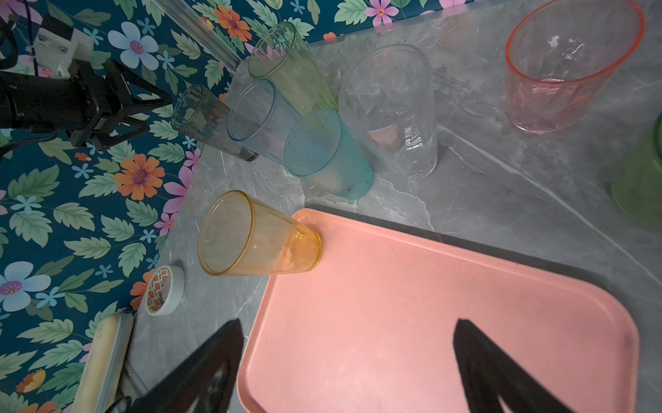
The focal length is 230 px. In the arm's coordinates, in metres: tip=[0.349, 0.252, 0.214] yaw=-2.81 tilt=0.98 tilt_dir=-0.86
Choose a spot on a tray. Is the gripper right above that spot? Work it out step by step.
Tray: pixel (350, 346)
Going straight down, the gripper lands at: (431, 315)
Offset right in the image: about -0.099 m
Offset up in the image: about -0.033 m
Image right, in the arm's axes = (cos(yaw), sin(yaw)) = (cos(-2.81), sin(-2.81)) = (-0.946, -0.326)
Image up, in the arm's axes = (-sin(yaw), cos(yaw)) = (0.326, -0.946)
Move = offset right * image right + offset up * image up = -0.099 * (-0.946, -0.326) + (-0.033) * (0.326, -0.946) = (0.083, 0.063) m
Target = tip + move = (0.349, 0.252) + (0.083, 0.063) = (0.432, 0.315) m
Distance to move = sqrt(0.083^2 + 0.063^2) = 0.104 m
Lined up (within 0.02 m)? 0.104 >= 0.02, so no
